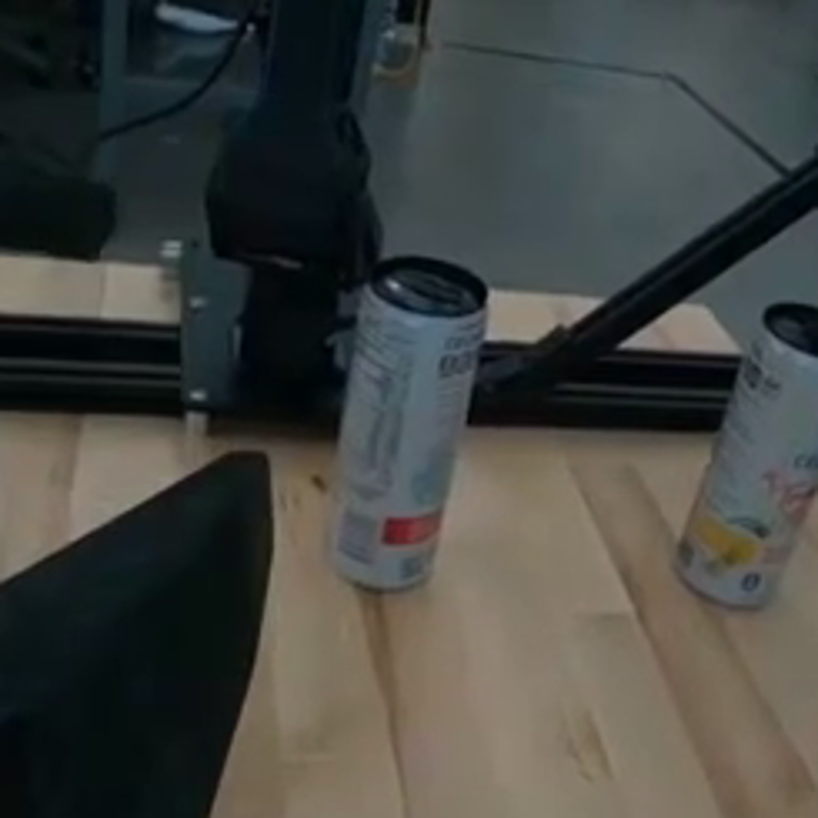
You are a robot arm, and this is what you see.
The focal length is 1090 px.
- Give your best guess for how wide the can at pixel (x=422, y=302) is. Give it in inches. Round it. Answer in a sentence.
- The can at pixel (x=422, y=302) is approximately 2 inches in width.
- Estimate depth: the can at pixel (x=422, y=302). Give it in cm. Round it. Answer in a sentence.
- From the viewpoint of this photo, the can at pixel (x=422, y=302) is 47 centimeters away.
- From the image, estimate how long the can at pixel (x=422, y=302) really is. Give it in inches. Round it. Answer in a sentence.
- The estimated length of the can at pixel (x=422, y=302) is 6 inches.
